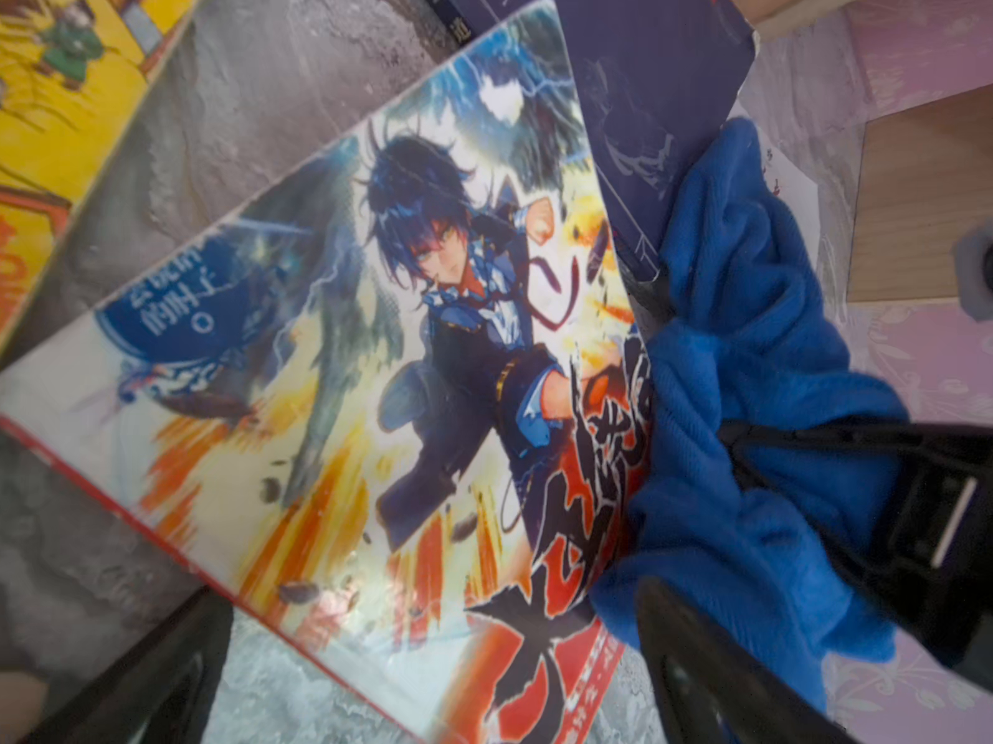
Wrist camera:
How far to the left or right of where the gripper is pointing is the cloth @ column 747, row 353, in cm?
Approximately 12.6 cm right.
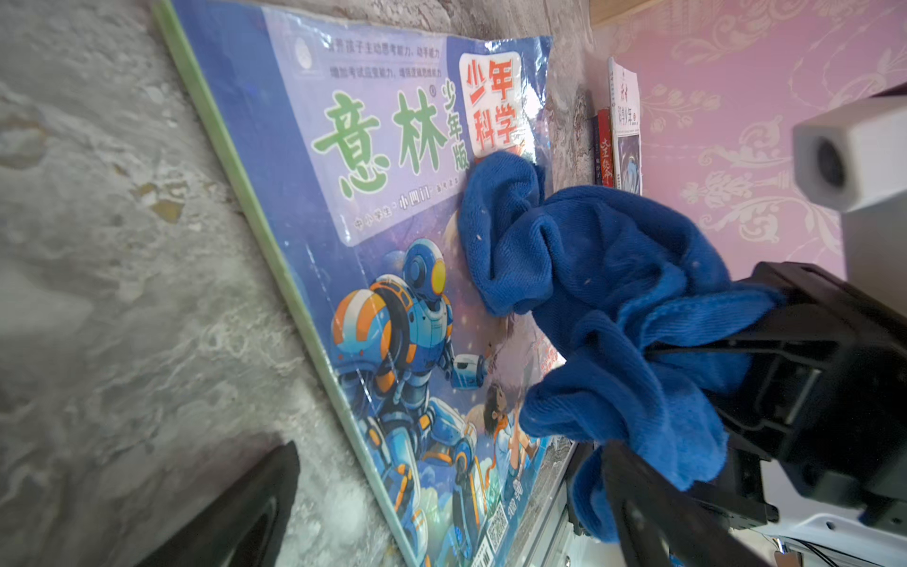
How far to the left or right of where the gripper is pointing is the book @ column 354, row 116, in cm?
Approximately 3.3 cm left.
